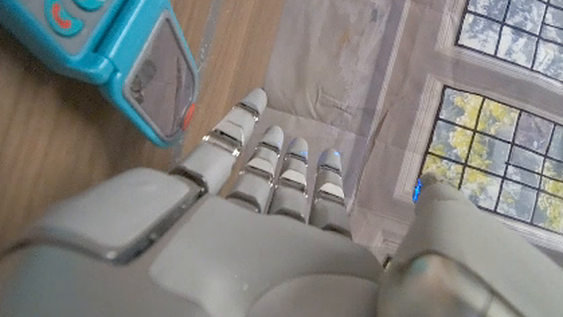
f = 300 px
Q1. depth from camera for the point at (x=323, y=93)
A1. 49.6 centimetres

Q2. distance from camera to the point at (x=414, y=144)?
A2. 47.4 centimetres

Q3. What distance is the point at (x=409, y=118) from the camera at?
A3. 47.5 centimetres

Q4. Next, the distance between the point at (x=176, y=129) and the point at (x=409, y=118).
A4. 40.5 centimetres

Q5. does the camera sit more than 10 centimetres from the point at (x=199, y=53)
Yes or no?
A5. yes

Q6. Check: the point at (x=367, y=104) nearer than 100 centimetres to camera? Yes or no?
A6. yes

